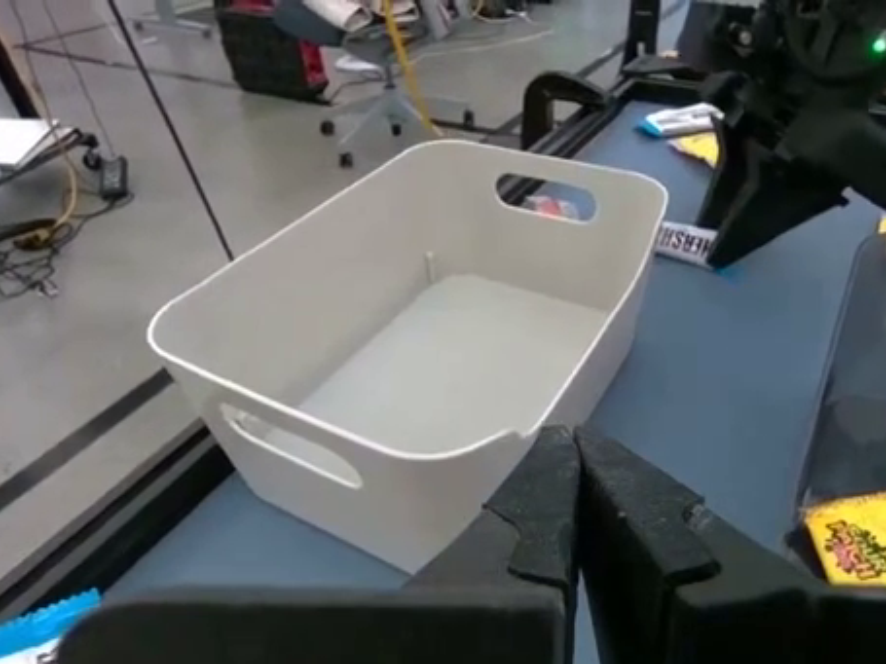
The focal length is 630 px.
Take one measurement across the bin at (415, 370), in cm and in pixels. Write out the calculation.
Actual span ≈ 22.4 cm
Opposite edges: (238, 474), (655, 179)
Span in pixels = √((655 − 238)² + (474 − 179)²) = 511 px
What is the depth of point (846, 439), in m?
0.28
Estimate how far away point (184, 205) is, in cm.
231.6
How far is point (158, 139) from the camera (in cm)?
280.7
